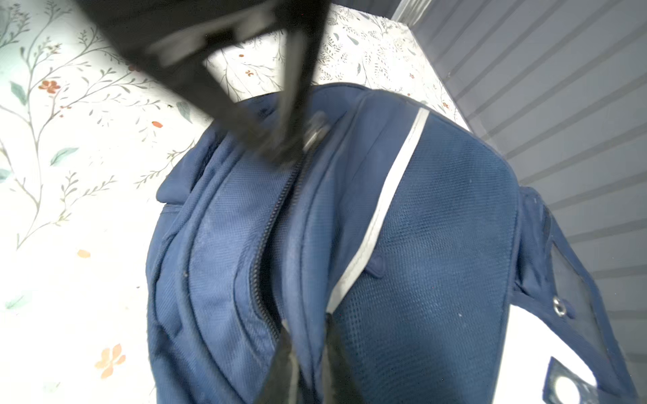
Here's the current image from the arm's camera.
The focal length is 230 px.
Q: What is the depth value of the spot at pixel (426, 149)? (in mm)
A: 165
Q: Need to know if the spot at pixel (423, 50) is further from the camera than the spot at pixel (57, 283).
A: yes
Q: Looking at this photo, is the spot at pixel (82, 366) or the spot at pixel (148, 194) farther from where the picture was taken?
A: spot at pixel (148, 194)
